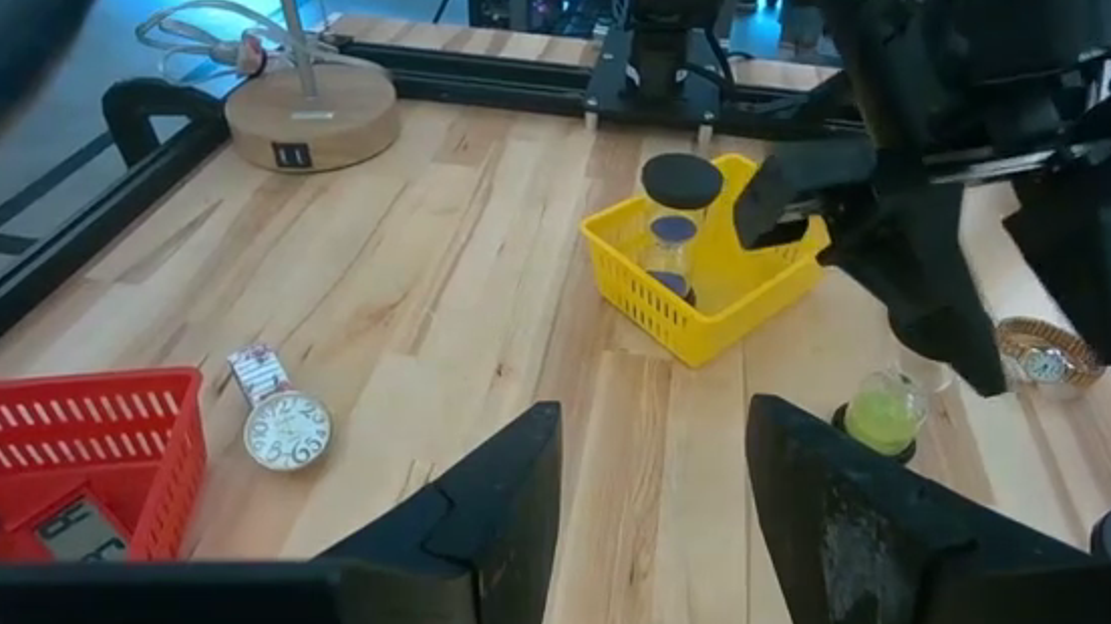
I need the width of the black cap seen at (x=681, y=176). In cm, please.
~4.5 cm
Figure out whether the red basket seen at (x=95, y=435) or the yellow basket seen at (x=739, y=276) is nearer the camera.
The red basket
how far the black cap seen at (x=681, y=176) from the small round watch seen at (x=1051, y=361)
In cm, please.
~25.7 cm
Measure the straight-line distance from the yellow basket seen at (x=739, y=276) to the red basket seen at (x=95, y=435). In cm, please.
~38.7 cm
